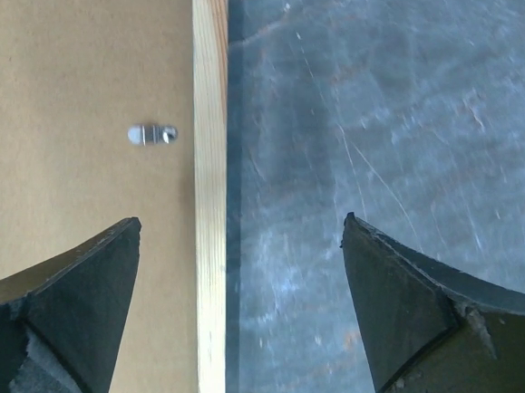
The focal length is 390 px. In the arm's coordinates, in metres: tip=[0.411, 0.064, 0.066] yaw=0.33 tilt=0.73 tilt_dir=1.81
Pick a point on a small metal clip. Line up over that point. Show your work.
Small metal clip: at (146, 134)
Where the gripper would land: (232, 197)
Gap right in the picture ≈ -0.042 m
Gap up in the picture ≈ 0.032 m
Picture right, in the arm's axes = (cos(yaw), sin(yaw)) = (cos(0.33), sin(0.33)) = (0.946, 0.324)
Picture up, in the arm's axes = (-sin(yaw), cos(yaw)) = (-0.324, 0.946)
Move = gap right × picture right + gap up × picture up = -0.042 × (0.946, 0.324) + 0.032 × (-0.324, 0.946) = (-0.050, 0.017) m
New position = tip + move = (0.411, 0.064) + (-0.050, 0.017) = (0.361, 0.081) m
Distance to move = √((-0.050)² + 0.017²) = 0.053 m
Lined up before the move (within 0.02 m)? 0.053 ≥ 0.02, so no
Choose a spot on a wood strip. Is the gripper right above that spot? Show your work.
Wood strip: at (208, 17)
Where the gripper would land: (232, 197)
Gap right in the picture ≈ -0.012 m
Gap up in the picture ≈ 0.085 m
Picture right, in the arm's axes = (cos(yaw), sin(yaw)) = (cos(0.33), sin(0.33)) = (0.946, 0.324)
Picture up, in the arm's axes = (-sin(yaw), cos(yaw)) = (-0.324, 0.946)
Move = gap right × picture right + gap up × picture up = -0.012 × (0.946, 0.324) + 0.085 × (-0.324, 0.946) = (-0.039, 0.077) m
New position = tip + move = (0.411, 0.064) + (-0.039, 0.077) = (0.372, 0.141) m
Distance to move = √((-0.039)² + 0.077²) = 0.086 m
Lined up (within 0.02 m)? 0.086 ≥ 0.02, so no
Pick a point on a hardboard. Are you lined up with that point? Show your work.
Hardboard: at (29, 55)
Where the gripper would land: (232, 197)
Gap right in the picture ≈ -0.093 m
Gap up in the picture ≈ 0.069 m
Picture right, in the arm's axes = (cos(yaw), sin(yaw)) = (cos(0.33), sin(0.33)) = (0.946, 0.324)
Picture up, in the arm's axes = (-sin(yaw), cos(yaw)) = (-0.324, 0.946)
Move = gap right × picture right + gap up × picture up = -0.093 × (0.946, 0.324) + 0.069 × (-0.324, 0.946) = (-0.110, 0.035) m
New position = tip + move = (0.411, 0.064) + (-0.110, 0.035) = (0.301, 0.099) m
Distance to move = √((-0.110)² + 0.035²) = 0.115 m
Lined up (within 0.02 m)? 0.115 ≥ 0.02, so no
